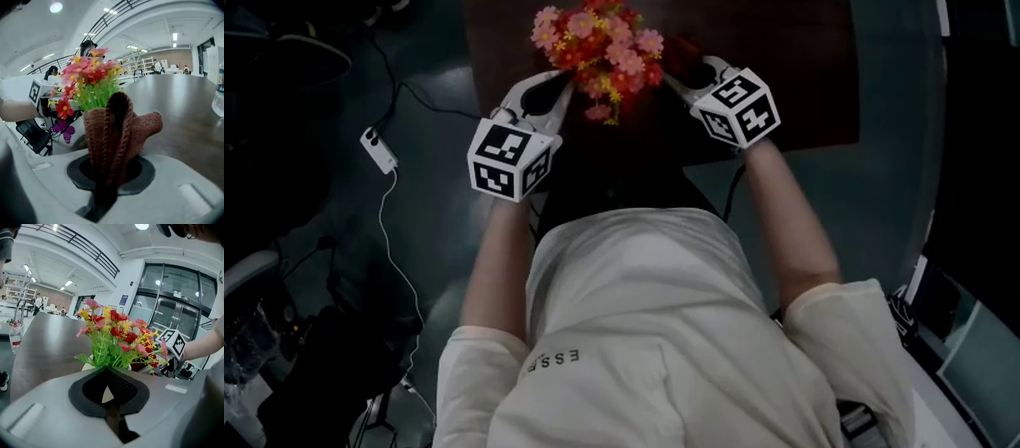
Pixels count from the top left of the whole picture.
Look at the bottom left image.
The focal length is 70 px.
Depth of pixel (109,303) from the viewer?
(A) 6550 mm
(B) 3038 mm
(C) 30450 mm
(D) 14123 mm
B
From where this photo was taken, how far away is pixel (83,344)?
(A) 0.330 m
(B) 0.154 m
A
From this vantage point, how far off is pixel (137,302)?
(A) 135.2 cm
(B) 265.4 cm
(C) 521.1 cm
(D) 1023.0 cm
B
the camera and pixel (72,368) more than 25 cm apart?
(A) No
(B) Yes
A
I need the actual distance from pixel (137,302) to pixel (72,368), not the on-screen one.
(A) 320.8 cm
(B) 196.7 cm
A
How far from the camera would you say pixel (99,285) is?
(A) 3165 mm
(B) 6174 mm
A
